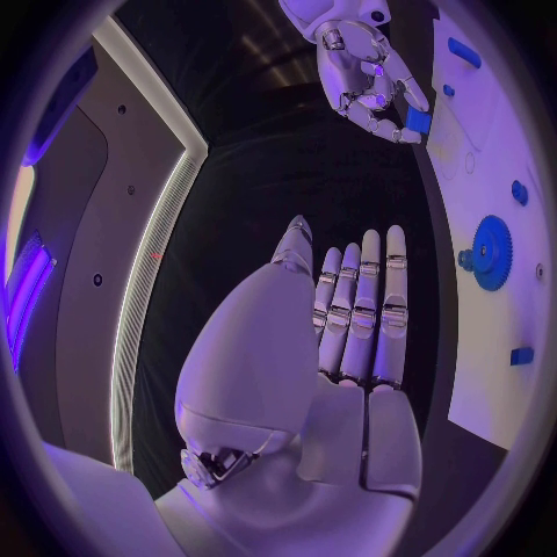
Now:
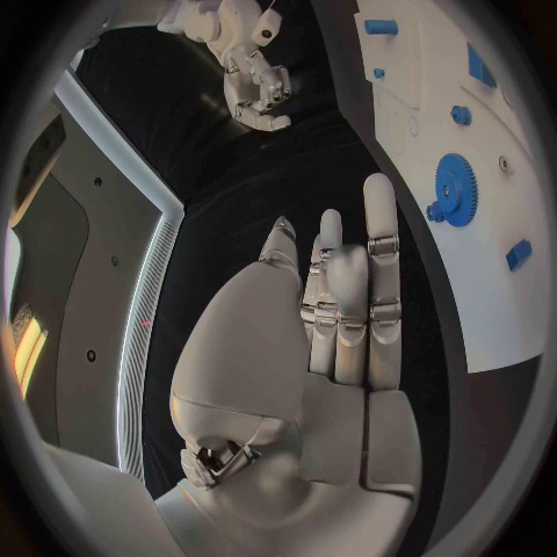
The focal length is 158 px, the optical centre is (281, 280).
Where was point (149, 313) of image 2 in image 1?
[159, 246]
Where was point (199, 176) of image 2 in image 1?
[228, 119]
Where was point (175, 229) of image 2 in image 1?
[196, 167]
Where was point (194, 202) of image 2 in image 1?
[219, 144]
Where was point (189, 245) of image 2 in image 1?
[209, 187]
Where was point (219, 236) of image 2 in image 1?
[241, 185]
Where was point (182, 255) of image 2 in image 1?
[200, 196]
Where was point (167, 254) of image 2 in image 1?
[185, 191]
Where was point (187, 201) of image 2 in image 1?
[212, 142]
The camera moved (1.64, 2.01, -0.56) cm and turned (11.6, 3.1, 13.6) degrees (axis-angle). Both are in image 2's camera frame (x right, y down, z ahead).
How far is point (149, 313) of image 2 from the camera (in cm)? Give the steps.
In image 1: (159, 246)
Lens distortion: too large to triangulate
Depth ≈ 96.3 cm
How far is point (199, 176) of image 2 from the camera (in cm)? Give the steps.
In image 1: (228, 119)
Lens distortion: too large to triangulate
Depth ≈ 136.2 cm
